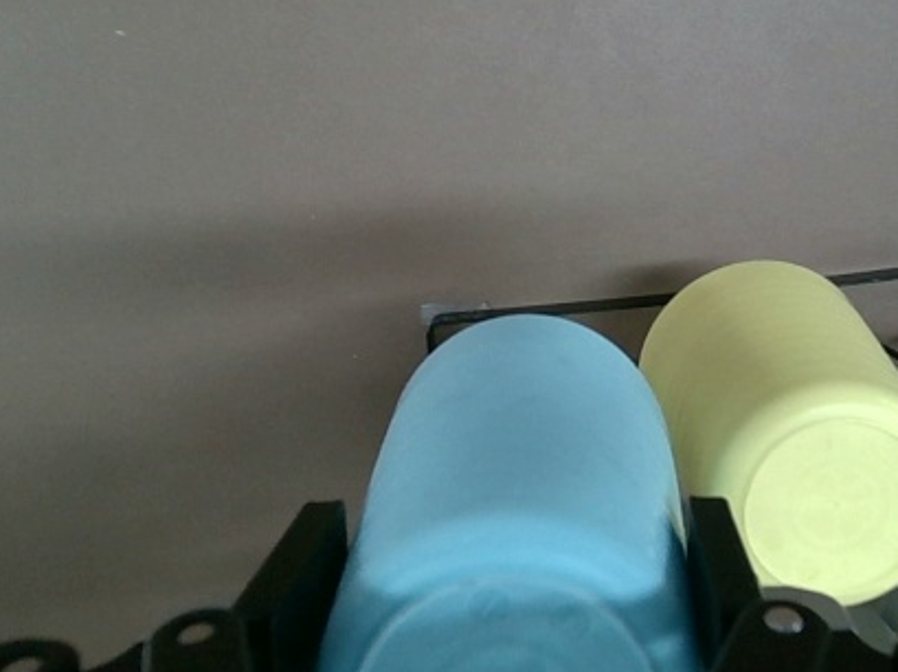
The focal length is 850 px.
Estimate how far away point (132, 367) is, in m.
0.343
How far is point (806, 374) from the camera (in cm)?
20.1
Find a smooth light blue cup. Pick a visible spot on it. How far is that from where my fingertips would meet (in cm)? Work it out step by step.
Where the fingertips would meet: at (517, 535), depth ≈ 16.4 cm
Smooth light blue cup: at (512, 589), depth ≈ 11.8 cm
Ahead = object depth − fingertip depth = 11.8 − 16.4 = -4.6 cm
Right of the fingertips ≈ 0.2 cm
Down from the fingertips ≈ -1.0 cm
Distance = √(ahead² + right² + down²) = √((-4.6)² + 0.2² + (-1.0)²) = 4.7 cm
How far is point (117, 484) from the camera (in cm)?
34.8
